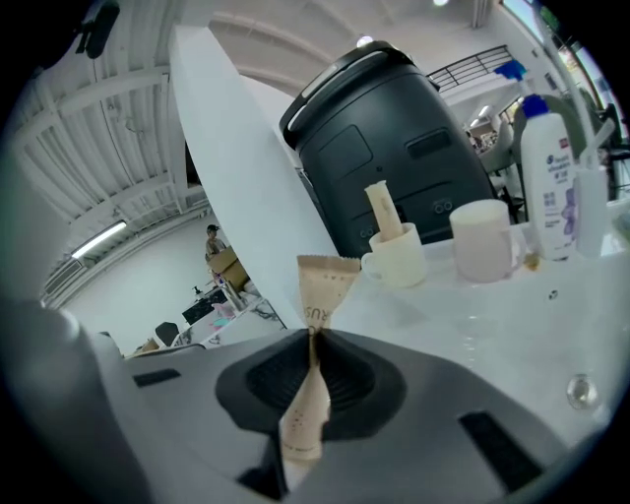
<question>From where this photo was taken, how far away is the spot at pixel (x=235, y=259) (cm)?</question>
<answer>144.3 cm.</answer>
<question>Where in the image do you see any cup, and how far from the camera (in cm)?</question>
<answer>(x=399, y=262), 22.3 cm</answer>
